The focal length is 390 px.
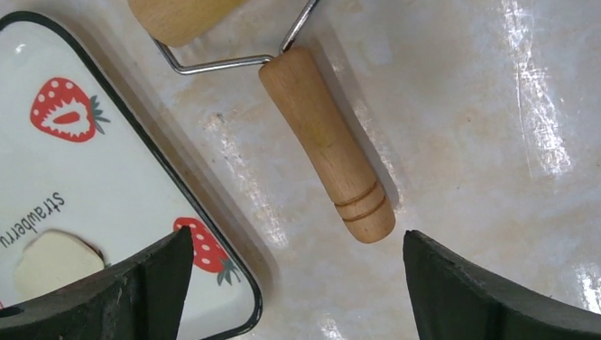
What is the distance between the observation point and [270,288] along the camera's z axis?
0.29 metres

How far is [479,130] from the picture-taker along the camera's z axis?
207 mm

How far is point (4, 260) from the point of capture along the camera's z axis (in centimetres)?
37.1

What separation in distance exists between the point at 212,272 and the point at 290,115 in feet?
0.51

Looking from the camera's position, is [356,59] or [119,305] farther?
[356,59]

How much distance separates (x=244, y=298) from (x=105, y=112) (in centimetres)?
16.9

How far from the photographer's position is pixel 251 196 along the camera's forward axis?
26.3cm

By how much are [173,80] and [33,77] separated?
0.11 metres

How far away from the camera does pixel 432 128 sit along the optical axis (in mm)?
214

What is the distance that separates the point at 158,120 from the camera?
26.1cm

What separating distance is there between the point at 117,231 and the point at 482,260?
10.57 inches

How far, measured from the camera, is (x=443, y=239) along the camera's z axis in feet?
0.78

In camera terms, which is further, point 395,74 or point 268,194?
point 268,194

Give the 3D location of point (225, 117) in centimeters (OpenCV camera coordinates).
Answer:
(-4.7, -3.3, 24.7)

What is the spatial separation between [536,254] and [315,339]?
0.17 m

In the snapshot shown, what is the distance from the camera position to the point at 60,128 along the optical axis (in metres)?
0.29

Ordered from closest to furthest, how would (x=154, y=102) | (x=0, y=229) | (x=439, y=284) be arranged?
(x=439, y=284), (x=154, y=102), (x=0, y=229)

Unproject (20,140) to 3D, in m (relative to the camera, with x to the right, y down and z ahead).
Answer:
(-0.216, -0.023, 0.304)

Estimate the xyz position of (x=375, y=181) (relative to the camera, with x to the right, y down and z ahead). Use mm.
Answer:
(43, 7, 221)

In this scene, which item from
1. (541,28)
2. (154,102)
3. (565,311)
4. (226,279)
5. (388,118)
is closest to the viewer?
(565,311)

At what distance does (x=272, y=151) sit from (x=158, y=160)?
83 millimetres

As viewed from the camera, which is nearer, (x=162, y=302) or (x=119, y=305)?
(x=119, y=305)

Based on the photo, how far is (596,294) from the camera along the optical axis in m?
0.22
